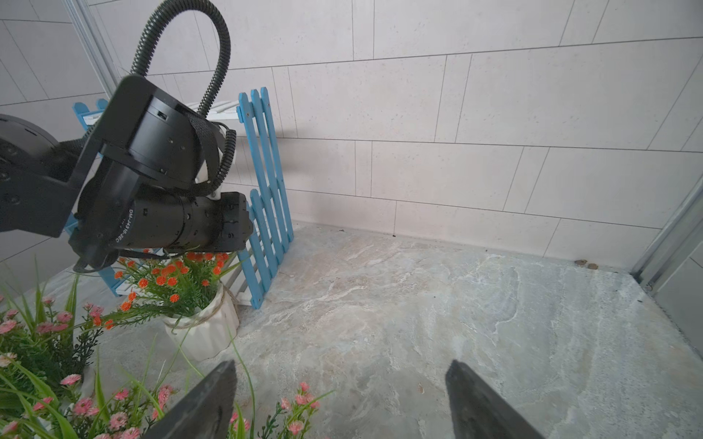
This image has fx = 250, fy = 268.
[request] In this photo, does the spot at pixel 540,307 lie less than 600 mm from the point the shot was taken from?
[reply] Yes
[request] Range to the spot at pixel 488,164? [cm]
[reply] I'd say 47.0 cm.
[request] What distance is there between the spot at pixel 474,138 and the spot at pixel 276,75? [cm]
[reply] The distance is about 41.4 cm.
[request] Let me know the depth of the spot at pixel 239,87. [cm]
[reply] Depth: 55.3 cm.
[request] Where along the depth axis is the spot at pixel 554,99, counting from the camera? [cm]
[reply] 39.6 cm, roughly.
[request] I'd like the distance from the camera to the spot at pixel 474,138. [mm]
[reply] That's 457 mm.
